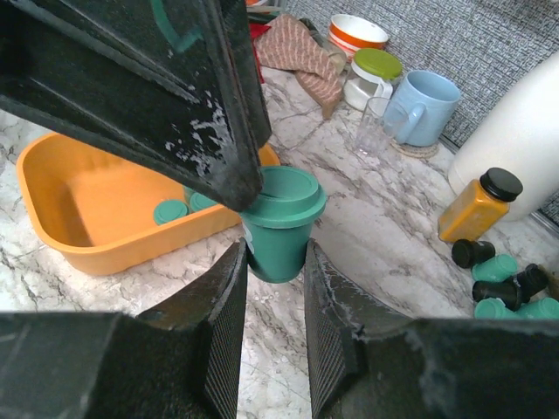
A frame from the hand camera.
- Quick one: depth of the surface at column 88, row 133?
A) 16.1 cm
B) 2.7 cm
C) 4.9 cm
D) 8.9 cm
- D) 8.9 cm
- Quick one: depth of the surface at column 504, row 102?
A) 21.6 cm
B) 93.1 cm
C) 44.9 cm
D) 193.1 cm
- C) 44.9 cm
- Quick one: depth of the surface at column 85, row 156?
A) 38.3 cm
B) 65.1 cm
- A) 38.3 cm
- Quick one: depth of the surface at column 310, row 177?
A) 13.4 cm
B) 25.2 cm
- A) 13.4 cm
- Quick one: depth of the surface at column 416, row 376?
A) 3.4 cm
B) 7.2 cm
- A) 3.4 cm
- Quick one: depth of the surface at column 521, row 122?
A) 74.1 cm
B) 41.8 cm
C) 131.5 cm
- B) 41.8 cm
